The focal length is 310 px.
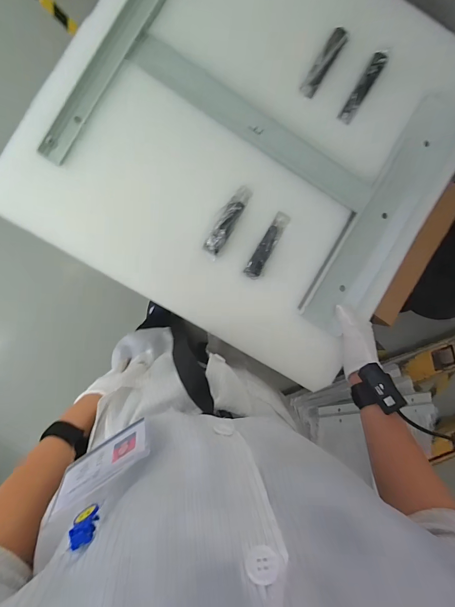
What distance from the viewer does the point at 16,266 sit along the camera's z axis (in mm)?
1497

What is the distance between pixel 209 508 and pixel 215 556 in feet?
0.093

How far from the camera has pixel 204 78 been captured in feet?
1.661

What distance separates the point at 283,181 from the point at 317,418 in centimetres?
99.7

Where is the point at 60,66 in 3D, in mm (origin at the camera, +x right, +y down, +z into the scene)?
(-257, -365, 483)

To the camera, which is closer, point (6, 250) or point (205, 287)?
point (205, 287)

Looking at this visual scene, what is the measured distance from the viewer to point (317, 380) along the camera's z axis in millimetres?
568

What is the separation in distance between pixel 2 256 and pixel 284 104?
1.480 meters

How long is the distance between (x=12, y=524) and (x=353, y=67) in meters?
0.801

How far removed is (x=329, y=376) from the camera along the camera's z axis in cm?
56.5

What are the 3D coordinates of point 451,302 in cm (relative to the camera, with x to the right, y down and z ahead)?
(85.0, -0.3, 119.0)

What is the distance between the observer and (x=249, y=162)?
1.777 ft

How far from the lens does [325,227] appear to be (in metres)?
0.561

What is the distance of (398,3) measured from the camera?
1.688 feet

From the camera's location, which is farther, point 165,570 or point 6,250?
point 6,250

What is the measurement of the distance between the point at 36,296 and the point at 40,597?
1.602 m

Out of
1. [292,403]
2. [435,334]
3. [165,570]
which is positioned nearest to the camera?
[165,570]

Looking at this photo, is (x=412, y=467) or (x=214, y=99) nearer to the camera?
(x=412, y=467)

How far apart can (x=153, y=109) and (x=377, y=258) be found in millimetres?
452

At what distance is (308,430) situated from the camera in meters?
1.265

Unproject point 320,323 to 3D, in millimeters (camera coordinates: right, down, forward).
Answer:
(164, 36, 553)

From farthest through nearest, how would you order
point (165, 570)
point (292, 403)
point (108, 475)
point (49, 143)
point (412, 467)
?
1. point (292, 403)
2. point (49, 143)
3. point (412, 467)
4. point (108, 475)
5. point (165, 570)

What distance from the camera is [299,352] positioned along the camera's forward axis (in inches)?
21.96
